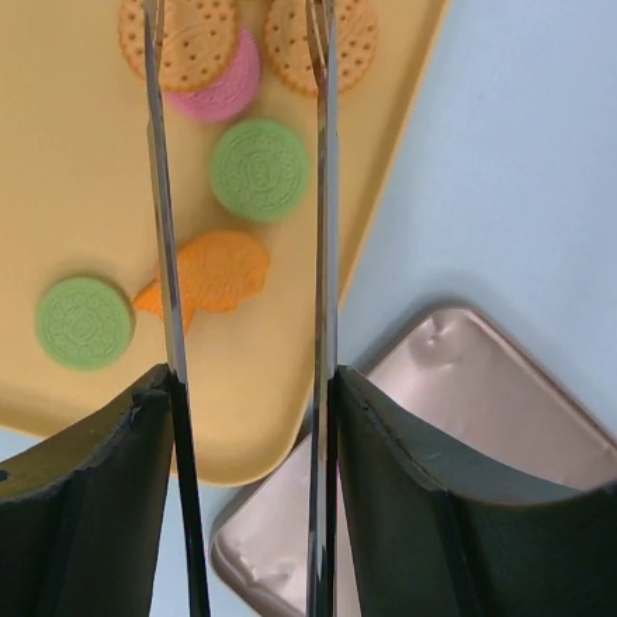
[request] The green cookie located at 259,163 vs the yellow tray located at 0,96, closer to tool tip?
[reply] The green cookie.
[request] Estimate how much forward motion is left before the fingertips draw even with the round orange cookie located at 200,47.
[reply] Approx. 13.8 centimeters.
[request] how far left or right do the fingers have to go to be in line with the round orange cookie located at 200,47
[reply] Left 2.2 centimeters.
